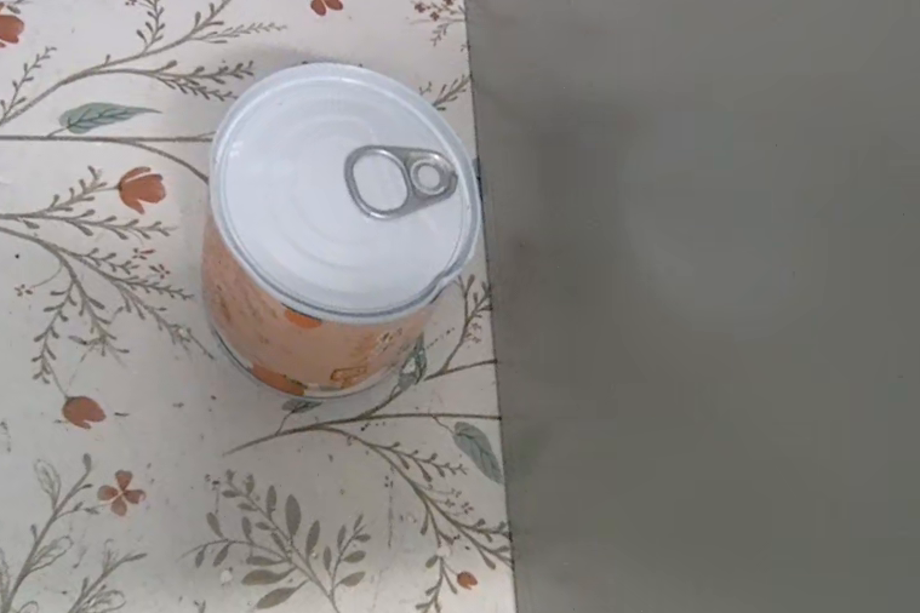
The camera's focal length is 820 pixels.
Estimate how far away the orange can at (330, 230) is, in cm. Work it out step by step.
Real size ≈ 7.4 cm
Edge pixels: (207, 223), (480, 239)
Size in the image = √((480 − 207)² + (239 − 223)²) = 273 px
Distance = focal length × real size / size in the image = 820 × 7.4 / 273 = 22.2 cm
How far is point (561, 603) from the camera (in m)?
0.229
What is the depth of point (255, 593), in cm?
24.1
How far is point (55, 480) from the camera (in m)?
0.237
